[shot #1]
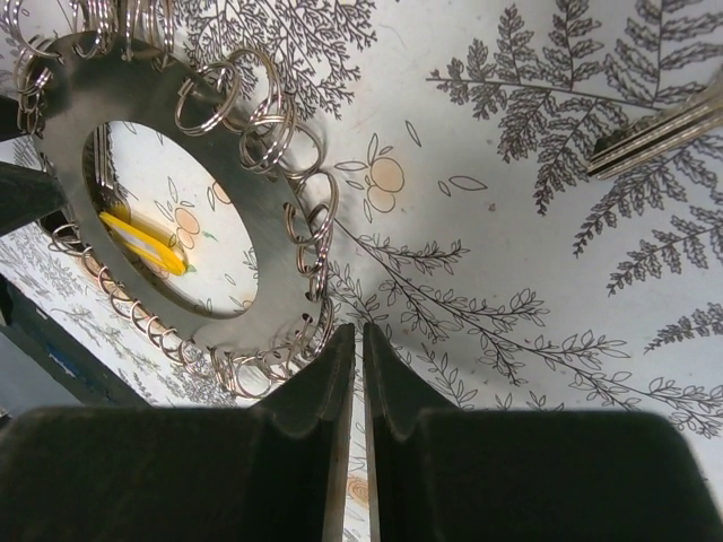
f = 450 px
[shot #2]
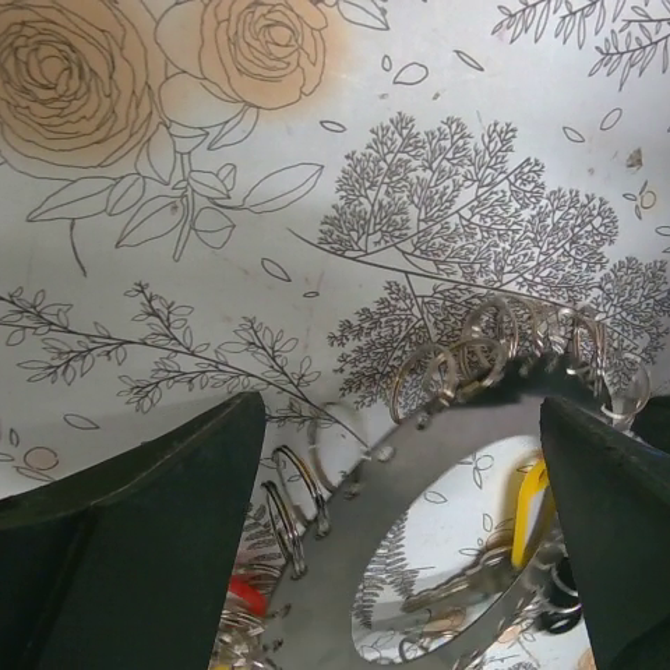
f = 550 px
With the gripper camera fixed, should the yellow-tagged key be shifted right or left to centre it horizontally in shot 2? left
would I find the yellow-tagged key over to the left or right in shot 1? left
